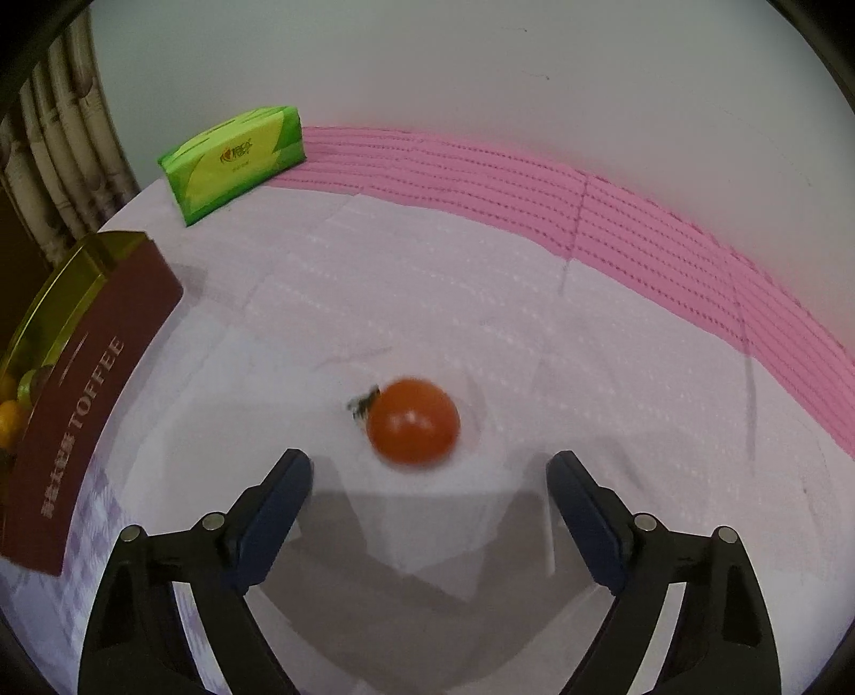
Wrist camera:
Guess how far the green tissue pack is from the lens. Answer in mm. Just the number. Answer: 203
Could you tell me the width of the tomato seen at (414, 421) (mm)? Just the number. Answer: 32
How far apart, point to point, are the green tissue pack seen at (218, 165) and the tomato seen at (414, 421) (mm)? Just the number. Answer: 278
